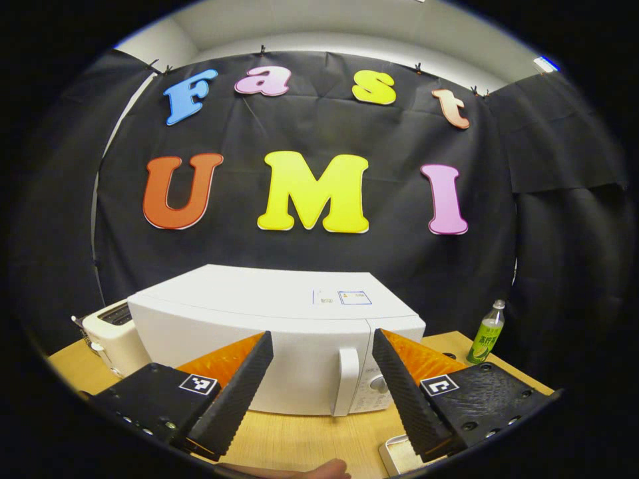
[request] In this picture, how far from the camera is the spot at pixel [333, 392]? No need to be exact.
[reply] about 0.21 m
[request] Which one's further back, the spot at pixel [200, 327] or the spot at pixel [380, 98]?
[reply] the spot at pixel [380, 98]
[request] depth of the spot at pixel [295, 351]
No need to be exact.
[reply] about 0.20 m
[request] What's the camera's distance to the spot at pixel [354, 266]? No need to be exact.
[reply] about 0.64 m
[request] Is the spot at pixel [501, 312] less than 0.14 m out from the lens?
[reply] no
[request] Does the spot at pixel [491, 148] fall at a range of less than 0.4 m from the camera?
[reply] no
[request] Find the distance between the spot at pixel [333, 392] and the spot at pixel [501, 312]. No need to be exact.
[reply] about 0.40 m
[request] Tell me the distance between the spot at pixel [380, 98] and the spot at pixel [491, 148]. No need to be exact.
[reply] about 0.55 m
